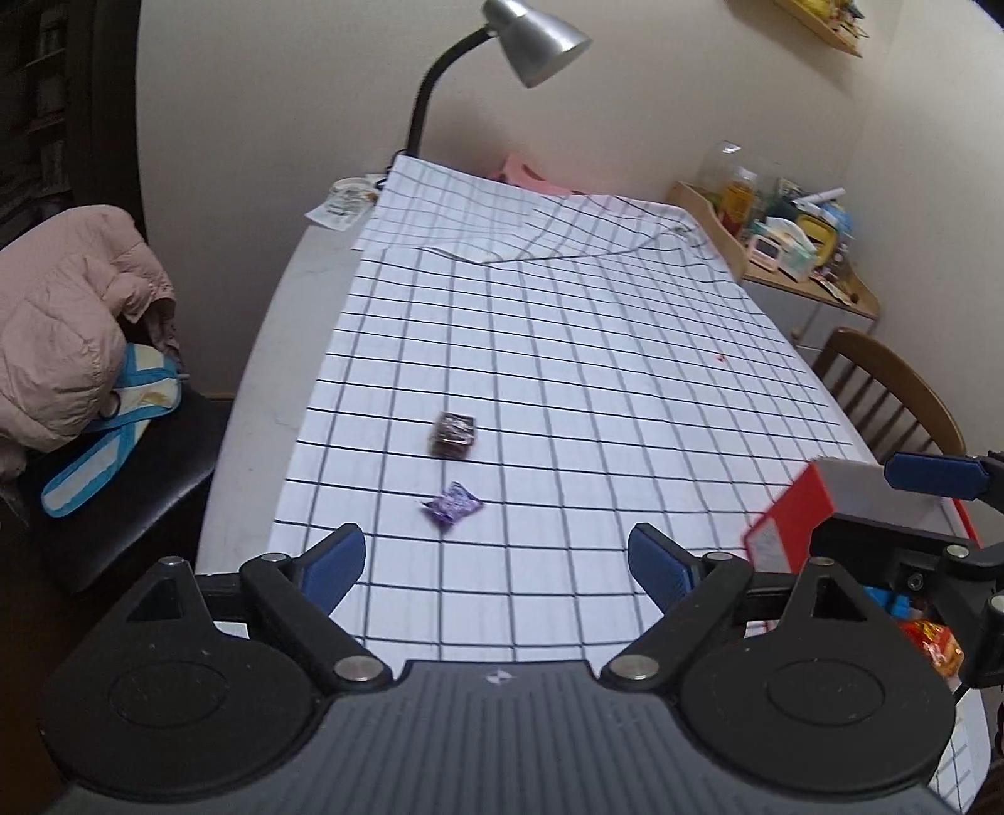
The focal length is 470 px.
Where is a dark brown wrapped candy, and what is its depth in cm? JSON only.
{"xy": [452, 434], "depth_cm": 37.7}
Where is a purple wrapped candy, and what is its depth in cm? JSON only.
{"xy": [452, 505], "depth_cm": 34.4}
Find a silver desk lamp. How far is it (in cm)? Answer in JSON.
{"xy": [539, 38], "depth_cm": 53.3}
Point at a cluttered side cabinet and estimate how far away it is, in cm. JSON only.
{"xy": [802, 251], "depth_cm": 87.0}
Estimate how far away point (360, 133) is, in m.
0.82
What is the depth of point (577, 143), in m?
0.93
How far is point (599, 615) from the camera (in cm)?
31.0
